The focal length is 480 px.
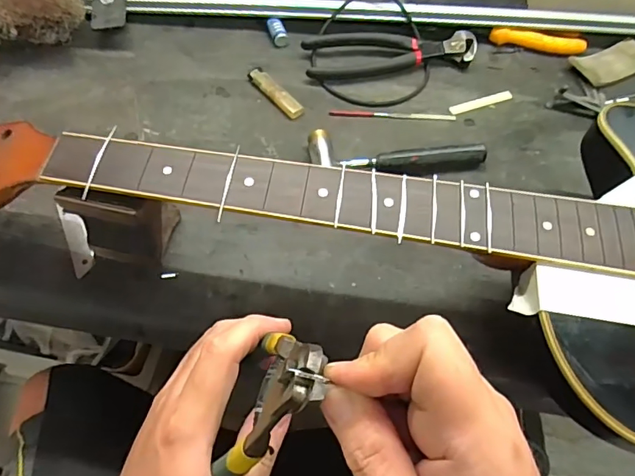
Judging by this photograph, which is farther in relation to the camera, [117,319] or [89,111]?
[89,111]

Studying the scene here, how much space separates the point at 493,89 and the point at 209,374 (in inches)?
18.56

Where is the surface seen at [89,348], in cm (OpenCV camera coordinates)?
(-41.1, 19.9, 86.4)

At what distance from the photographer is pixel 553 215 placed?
13.78 inches

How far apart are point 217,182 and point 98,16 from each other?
0.34 m

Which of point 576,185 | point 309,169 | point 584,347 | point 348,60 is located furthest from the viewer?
point 348,60

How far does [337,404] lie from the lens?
0.20m

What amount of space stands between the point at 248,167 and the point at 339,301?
14.5cm

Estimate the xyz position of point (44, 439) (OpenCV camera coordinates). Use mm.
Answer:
(-288, 213, 506)

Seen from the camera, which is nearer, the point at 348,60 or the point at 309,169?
the point at 309,169

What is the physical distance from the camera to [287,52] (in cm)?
57.8

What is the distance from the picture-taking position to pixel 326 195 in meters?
0.35

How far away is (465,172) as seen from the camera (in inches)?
19.73

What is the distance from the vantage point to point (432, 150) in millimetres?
489

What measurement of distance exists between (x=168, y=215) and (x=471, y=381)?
320mm

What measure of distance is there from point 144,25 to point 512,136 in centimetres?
45.2

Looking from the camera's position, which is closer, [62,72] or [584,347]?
[584,347]

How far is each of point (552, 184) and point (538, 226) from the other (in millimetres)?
188

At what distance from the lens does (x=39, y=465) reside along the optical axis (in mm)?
492

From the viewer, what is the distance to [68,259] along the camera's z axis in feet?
1.40

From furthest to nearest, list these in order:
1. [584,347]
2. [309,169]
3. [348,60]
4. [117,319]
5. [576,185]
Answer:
[348,60]
[576,185]
[117,319]
[309,169]
[584,347]

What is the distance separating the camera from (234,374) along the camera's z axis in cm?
28.0

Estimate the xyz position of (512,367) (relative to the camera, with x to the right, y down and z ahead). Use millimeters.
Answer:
(163, 109, 402)
